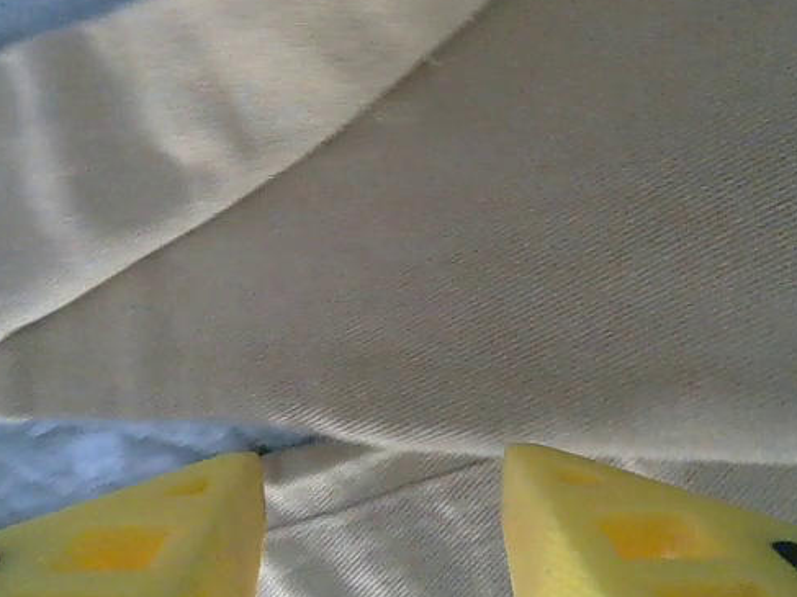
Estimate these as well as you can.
how far is the hand from the tan cloth @ (604, 236) at the finger tips
In mm, please. 82 mm.
